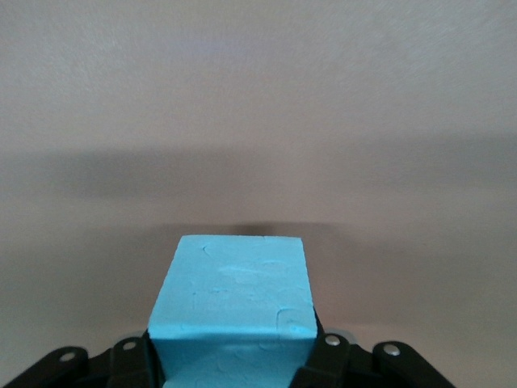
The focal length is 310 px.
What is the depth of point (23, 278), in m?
0.225
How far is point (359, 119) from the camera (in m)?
0.179
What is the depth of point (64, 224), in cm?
21.1
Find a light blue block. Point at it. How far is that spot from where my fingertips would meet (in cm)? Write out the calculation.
Where the fingertips would meet: pixel (239, 309), depth ≈ 16.4 cm
Light blue block: pixel (232, 322), depth ≈ 11.6 cm
Ahead = object depth - fingertip depth = 11.6 - 16.4 = -4.8 cm
Right of the fingertips ≈ 0.0 cm
Down from the fingertips ≈ -1.2 cm
Total distance = √(ahead² + right² + down²) = √((-4.8)² + 0.0² + (-1.2)²) = 4.9 cm
